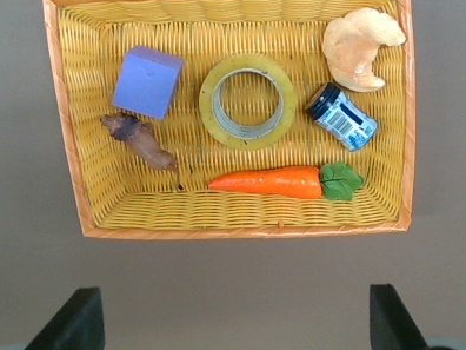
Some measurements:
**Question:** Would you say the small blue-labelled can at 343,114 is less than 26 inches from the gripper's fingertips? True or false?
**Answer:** True.

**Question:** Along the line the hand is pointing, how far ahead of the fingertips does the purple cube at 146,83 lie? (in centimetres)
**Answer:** Approximately 34.7 centimetres.

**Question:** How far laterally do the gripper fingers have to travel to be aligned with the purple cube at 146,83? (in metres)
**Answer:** Left by 0.119 metres.

